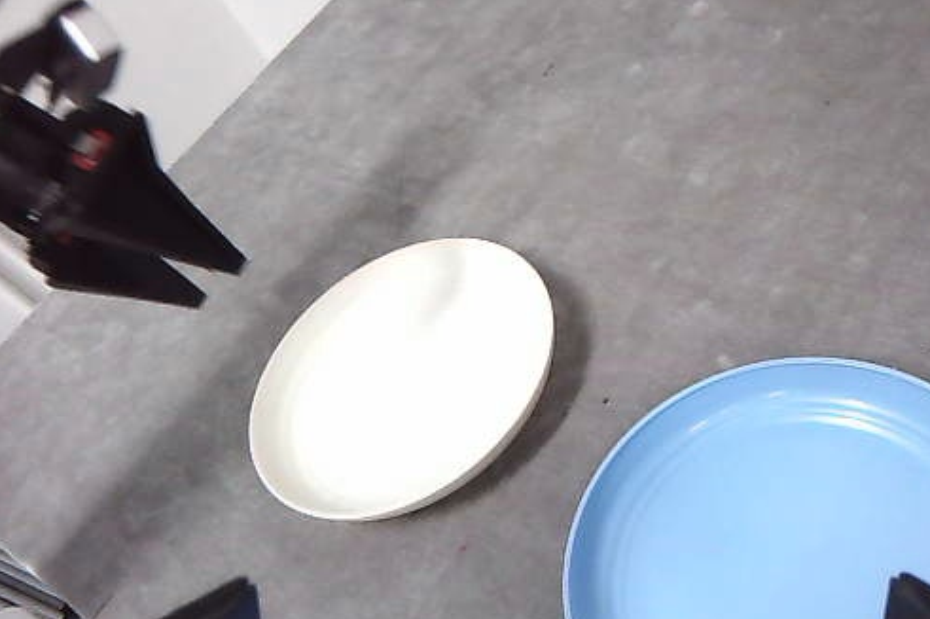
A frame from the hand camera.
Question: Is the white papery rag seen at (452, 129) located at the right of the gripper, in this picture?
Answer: I don't see a white papery rag.

Question: At which pixel can you see a blue plate, and how far away, in cm?
Answer: (804, 572), 36.9 centimetres

Question: Looking at this frame, how far are the fingertips from the white plate?
Answer: 41.9 centimetres

